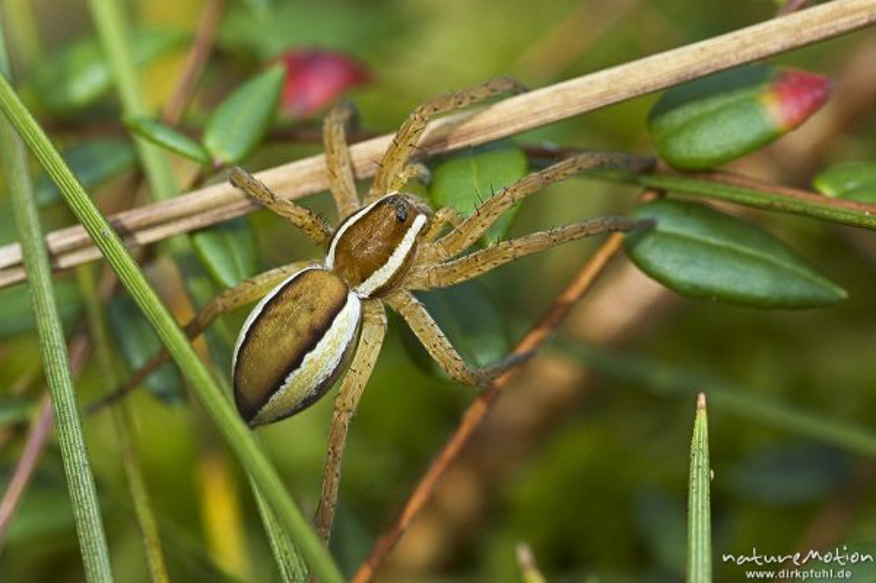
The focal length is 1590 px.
Range to the spider? Answer: 10.5 centimeters
What's the camera depth reading for the green leaf seen at x=724, y=259? Answer: 9.5 centimeters
Work out whether the point at x=784, y=320 or the point at x=270, y=275 is the more distant one. Answer: The point at x=784, y=320
What's the depth of the point at x=450, y=294 in this frame? Answer: 10.6 centimeters
Compute the norm of the vector from the green leaf seen at x=724, y=259 to the spider seen at x=371, y=276. Answer: 2.4 centimeters
camera to the point at x=838, y=478 distance pls Answer: 11.8 centimeters
how far is it the point at x=784, y=320 to the point at x=838, y=478 Answer: 2.4 centimeters
